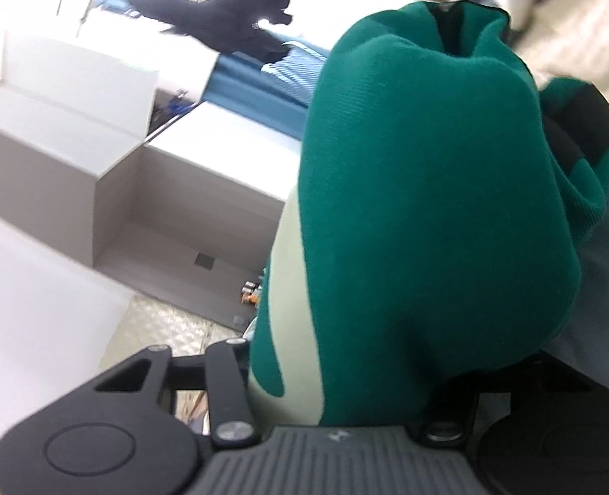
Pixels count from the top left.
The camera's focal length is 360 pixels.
What depth would a depth sensor at the camera report for the spot at (322, 181) in centimeters?
Answer:
6
distance from camera to the spot at (119, 150) in centimeters?
Answer:
129
In three-dimensional space, how far apart are the spot at (90, 247) and the spot at (160, 99) in centimeters?
Answer:
105
how much behind the spot at (90, 247) is the spot at (160, 99)
I need it in centimeters.
Answer:
57
need distance the spot at (119, 150) to the spot at (330, 399)
I need it in centimeters.
Answer:
151
How far are the spot at (305, 82) and the spot at (322, 181) from each other in centimeters?
Answer:
145
